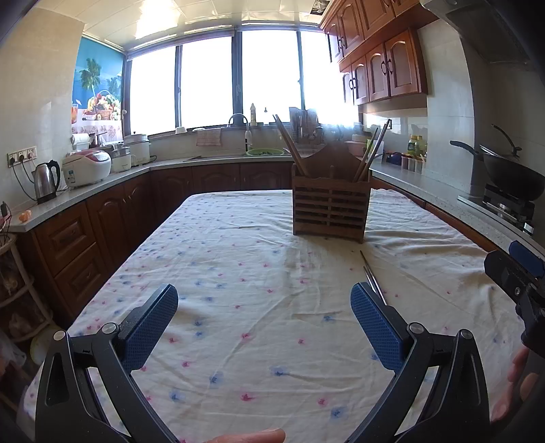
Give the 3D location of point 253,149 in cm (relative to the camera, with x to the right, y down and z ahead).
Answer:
(-8.2, -67.4, 181.8)

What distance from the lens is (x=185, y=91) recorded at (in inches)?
70.90

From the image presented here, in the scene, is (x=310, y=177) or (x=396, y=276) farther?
(x=310, y=177)

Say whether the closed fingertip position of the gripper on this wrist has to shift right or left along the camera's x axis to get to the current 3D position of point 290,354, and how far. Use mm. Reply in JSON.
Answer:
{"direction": "right", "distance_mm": 27}

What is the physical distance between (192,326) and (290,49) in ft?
7.979

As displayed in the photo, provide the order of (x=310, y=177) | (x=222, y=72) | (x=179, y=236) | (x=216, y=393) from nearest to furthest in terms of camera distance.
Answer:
(x=216, y=393), (x=310, y=177), (x=179, y=236), (x=222, y=72)

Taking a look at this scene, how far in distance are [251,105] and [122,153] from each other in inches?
46.60

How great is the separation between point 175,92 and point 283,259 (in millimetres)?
2261

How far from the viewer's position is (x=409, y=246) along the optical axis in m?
0.334

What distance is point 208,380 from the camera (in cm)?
14.1

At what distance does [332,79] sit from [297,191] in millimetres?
2084

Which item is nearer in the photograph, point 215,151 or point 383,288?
point 383,288

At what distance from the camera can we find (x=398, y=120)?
1.270 metres

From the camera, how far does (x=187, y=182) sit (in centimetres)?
144.4

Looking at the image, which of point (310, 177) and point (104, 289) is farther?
point (310, 177)

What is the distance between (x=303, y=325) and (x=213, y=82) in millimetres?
2288

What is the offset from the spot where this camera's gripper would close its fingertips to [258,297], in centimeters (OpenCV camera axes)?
(-0.5, 5.5, 11.7)

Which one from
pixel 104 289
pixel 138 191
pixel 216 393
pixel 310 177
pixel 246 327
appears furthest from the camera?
pixel 138 191

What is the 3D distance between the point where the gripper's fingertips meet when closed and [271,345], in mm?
98

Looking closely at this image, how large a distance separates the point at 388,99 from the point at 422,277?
51.87 inches

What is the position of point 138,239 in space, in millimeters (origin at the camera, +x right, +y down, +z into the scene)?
(-849, 108, 1264)

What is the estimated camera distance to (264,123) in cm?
184.8

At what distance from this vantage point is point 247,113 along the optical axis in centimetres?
182.0

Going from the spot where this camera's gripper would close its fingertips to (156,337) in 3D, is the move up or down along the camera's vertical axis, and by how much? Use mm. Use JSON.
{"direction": "down", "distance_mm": 17}

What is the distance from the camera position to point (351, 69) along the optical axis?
1.354 m

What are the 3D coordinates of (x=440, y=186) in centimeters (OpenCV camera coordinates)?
(73.4, -15.2, 62.5)

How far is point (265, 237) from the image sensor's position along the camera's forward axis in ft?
1.314
